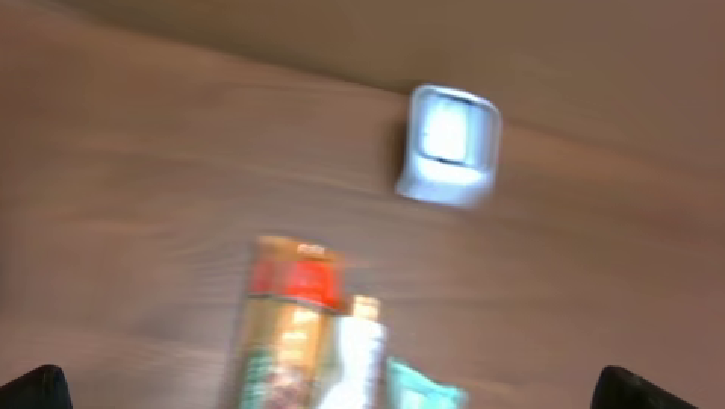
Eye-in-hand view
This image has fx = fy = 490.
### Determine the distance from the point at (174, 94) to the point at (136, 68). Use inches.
Approx. 2.2 inches

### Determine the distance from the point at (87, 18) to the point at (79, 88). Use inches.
Approx. 4.1 inches

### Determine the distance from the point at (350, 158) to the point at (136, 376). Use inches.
Approx. 13.9 inches

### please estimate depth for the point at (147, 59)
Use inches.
Approx. 23.6 inches

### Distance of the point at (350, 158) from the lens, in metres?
Approx. 0.637 metres

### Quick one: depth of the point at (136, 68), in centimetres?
Approx. 58.9 centimetres

